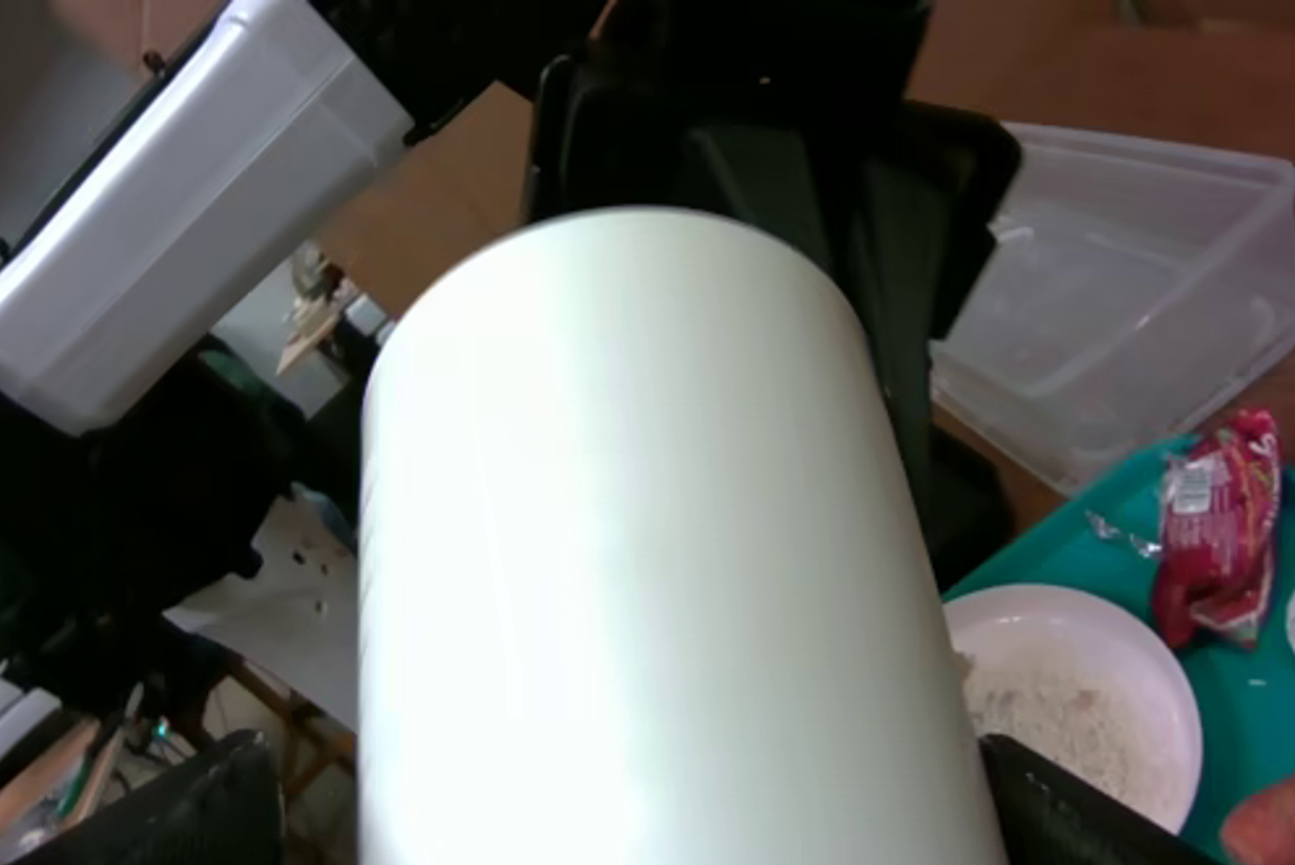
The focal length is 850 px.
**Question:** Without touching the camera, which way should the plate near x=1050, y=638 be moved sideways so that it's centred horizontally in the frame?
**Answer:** left

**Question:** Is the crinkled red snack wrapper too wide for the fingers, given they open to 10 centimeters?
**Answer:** no

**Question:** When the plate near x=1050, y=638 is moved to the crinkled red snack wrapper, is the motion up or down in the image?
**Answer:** up

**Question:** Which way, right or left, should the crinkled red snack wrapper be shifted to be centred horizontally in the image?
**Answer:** left

